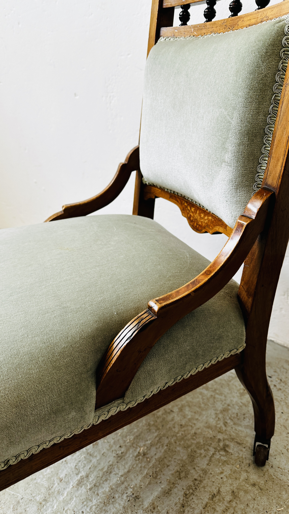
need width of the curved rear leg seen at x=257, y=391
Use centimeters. 4.3 cm
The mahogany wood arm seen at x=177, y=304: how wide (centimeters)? 4.4 cm
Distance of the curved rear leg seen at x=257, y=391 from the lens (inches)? 37.9 in
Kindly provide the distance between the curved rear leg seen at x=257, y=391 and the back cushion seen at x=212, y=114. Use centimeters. 53.5 cm
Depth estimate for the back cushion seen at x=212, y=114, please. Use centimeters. 85.3 cm
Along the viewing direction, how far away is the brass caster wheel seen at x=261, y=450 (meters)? 1.035 m
